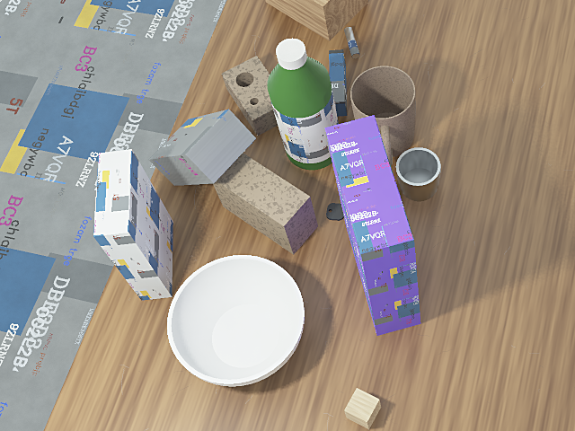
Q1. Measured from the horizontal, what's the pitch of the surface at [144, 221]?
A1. 90°

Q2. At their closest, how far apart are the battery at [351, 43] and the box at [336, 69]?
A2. 10 mm

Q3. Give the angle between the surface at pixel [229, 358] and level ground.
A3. 1°

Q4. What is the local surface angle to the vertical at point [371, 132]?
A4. 90°

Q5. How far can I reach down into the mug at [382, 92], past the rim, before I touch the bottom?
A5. 83 mm

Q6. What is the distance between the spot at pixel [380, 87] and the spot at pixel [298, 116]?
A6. 129 mm

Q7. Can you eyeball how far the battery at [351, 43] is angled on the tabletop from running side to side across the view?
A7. 79°

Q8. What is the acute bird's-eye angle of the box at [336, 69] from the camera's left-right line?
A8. 90°

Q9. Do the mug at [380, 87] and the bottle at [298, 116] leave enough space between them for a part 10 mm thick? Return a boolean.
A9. True

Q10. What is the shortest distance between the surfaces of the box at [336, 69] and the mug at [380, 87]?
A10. 22 mm

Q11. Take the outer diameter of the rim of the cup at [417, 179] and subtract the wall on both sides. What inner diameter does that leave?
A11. 43 mm

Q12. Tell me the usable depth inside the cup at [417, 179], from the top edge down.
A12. 36 mm

